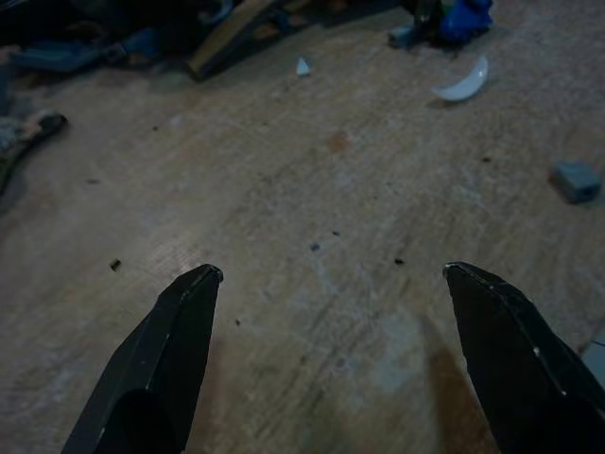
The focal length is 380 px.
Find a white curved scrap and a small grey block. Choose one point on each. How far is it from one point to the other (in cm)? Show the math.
White curved scrap: at (462, 84), depth ≈ 19.9 cm
Small grey block: at (576, 180), depth ≈ 14.7 cm
Offset in the image plane ≈ 6.1 cm
Depth offset = 19.9 - 14.7 = 5.2 cm
Total distance = √(offset in the image plane² + depth offset²) = √(6.1² + 5.2²) = 8.0 cm
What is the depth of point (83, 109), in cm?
27.5
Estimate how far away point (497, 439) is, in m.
0.08
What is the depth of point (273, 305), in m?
0.15
